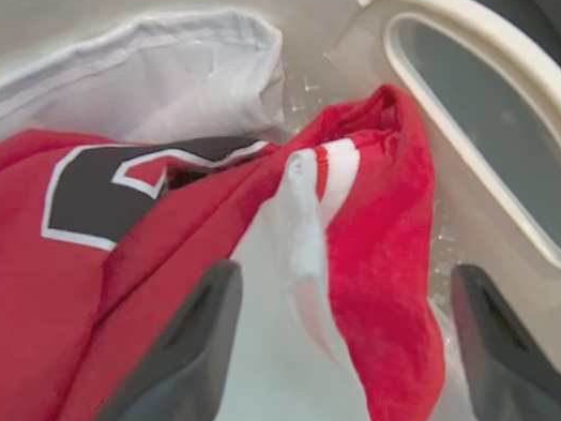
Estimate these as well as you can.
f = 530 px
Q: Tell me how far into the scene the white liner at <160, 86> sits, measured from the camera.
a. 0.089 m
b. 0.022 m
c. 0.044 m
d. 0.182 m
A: d. 0.182 m
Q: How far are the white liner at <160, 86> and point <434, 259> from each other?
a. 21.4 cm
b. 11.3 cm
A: b. 11.3 cm
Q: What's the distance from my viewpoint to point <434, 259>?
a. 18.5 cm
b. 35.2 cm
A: a. 18.5 cm
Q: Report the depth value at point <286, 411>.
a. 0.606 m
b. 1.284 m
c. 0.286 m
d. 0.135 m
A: d. 0.135 m
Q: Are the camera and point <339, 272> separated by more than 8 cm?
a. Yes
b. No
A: a. Yes
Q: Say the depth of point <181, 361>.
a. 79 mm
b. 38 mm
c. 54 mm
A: a. 79 mm
